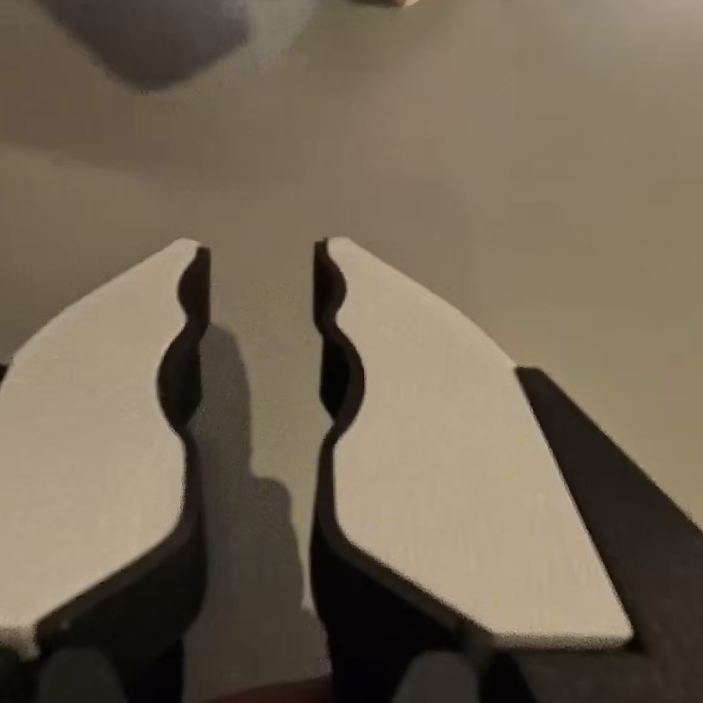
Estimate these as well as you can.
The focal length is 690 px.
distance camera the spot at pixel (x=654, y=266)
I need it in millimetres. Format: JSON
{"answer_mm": 219}
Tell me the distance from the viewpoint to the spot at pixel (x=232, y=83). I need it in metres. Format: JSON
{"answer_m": 0.199}
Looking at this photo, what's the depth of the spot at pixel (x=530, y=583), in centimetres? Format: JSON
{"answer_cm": 7.1}
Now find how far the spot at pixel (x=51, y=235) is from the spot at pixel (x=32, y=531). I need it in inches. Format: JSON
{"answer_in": 4.7}
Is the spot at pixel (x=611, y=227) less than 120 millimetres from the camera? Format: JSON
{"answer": false}
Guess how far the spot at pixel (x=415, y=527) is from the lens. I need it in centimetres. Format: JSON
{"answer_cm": 7.5}
